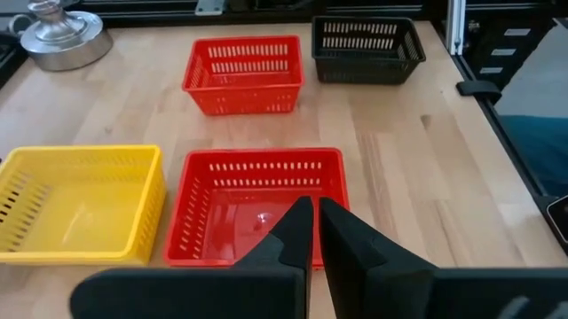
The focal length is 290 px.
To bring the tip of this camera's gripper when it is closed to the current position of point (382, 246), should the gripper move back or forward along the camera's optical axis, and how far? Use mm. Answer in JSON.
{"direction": "back", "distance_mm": 43}

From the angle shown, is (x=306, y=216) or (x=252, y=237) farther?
(x=252, y=237)

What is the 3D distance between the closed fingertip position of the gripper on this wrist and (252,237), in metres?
0.196

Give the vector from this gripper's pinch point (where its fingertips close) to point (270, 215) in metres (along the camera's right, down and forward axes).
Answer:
(-0.027, 0.038, 0.195)

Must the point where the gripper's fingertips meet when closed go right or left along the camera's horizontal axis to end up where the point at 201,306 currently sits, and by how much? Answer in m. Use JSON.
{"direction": "left", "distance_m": 0.021}

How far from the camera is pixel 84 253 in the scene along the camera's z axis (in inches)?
8.89

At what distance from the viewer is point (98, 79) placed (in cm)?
44.9

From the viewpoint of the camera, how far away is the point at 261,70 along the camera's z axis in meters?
0.445

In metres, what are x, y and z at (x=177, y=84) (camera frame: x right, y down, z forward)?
(-0.166, -0.119, 0.439)

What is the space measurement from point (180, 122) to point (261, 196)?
16.6 centimetres

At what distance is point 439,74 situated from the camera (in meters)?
0.446

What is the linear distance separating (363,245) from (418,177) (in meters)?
0.301

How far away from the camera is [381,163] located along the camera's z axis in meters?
0.348

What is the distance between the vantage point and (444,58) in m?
0.471

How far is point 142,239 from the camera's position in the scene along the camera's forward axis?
255mm

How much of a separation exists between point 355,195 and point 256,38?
0.266 metres

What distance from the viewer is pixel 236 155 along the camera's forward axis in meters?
0.286

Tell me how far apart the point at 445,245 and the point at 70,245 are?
14.86 inches

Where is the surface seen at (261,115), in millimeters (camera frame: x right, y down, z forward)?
(-34, -64, 397)

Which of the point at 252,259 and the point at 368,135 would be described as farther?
the point at 368,135

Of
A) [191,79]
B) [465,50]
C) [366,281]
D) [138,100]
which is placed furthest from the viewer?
[465,50]

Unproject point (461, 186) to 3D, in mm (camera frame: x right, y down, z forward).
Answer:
(202, 28, 328)

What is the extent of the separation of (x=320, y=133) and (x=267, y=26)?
0.278 m

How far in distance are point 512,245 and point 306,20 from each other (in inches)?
18.41

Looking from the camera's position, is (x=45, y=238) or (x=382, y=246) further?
(x=45, y=238)

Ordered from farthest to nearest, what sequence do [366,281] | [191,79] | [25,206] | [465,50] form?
[465,50] → [191,79] → [25,206] → [366,281]

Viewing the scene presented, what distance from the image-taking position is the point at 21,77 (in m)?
0.454
